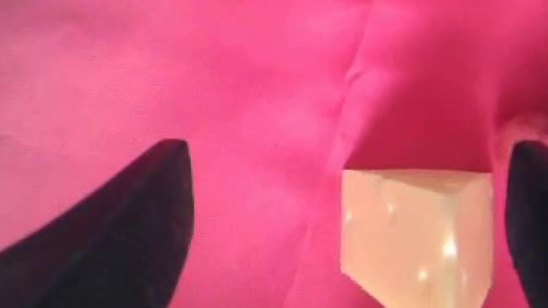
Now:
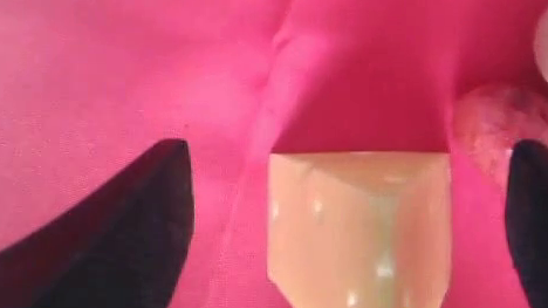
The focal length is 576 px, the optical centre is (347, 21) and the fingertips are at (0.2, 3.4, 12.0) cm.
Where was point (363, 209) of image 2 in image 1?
[431, 206]
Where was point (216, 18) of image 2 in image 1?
[300, 55]
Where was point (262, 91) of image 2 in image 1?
[337, 117]
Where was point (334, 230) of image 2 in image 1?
[406, 224]
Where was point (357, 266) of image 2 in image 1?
[427, 249]
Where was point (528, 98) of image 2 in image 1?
out of view
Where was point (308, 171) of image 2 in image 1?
[381, 180]
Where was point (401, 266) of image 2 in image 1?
[460, 251]
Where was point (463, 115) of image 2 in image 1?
[504, 140]
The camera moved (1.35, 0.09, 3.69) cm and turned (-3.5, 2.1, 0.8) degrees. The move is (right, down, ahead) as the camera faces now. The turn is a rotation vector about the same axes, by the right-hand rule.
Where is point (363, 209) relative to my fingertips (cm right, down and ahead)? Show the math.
Same point in image 1: (431, 206)
Lens distortion: small
With the camera's turn undone = (431, 206) rotated by (3.5, -2.1, -0.8) degrees = (411, 166)
Parallax in x = 411 - 363 = 48 px
Pixels from centre = 411 - 347 = 64 px
Depth = (focal length * move right - pixels from centre * move ahead) / parallax = (576 * 1.35 - 64 * 3.69) / 48 = (777.6 - 236.16) / 48 = 541.44 / 48 = 11.3 cm
Right of the camera = (x - centre x) * depth / focal length = (363 - 347) * 11.3 / 576 = 0.3 cm
Down from the camera = (y - centre y) * depth / focal length = (209 - 21) * 11.3 / 576 = 3.7 cm
Offset = (right, down, depth) - fingertips = (0.3, 3.7, 11.3) - (0.2, 3.4, 12.0) = (0.1, 0.3, -0.7) cm
Between the fingers? yes
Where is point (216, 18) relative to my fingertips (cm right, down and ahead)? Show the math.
Same point in image 1: (300, 55)
Lens distortion: small
With the camera's turn undone = (300, 55) rotated by (3.5, -2.1, -0.8) degrees = (279, 21)
Parallax in x = 279 - 216 = 63 px
Pixels from centre = 279 - 347 = -68 px
Depth = (focal length * move right - pixels from centre * move ahead) / parallax = (576 * 1.35 - (-68) * 3.69) / 63 = (777.6 - (-250.92)) / 63 = 1028.52 / 63 = 16.3 cm
Right of the camera = (x - centre x) * depth / focal length = (216 - 347) * 16.3 / 576 = -3.7 cm
Down from the camera = (y - centre y) * depth / focal length = (18 - 21) * 16.3 / 576 = -0.1 cm
Offset = (right, down, depth) - fingertips = (-3.7, -0.1, 16.3) - (0.2, 3.4, 12.0) = (-3.9, -3.5, 4.3) cm
Between the fingers? no
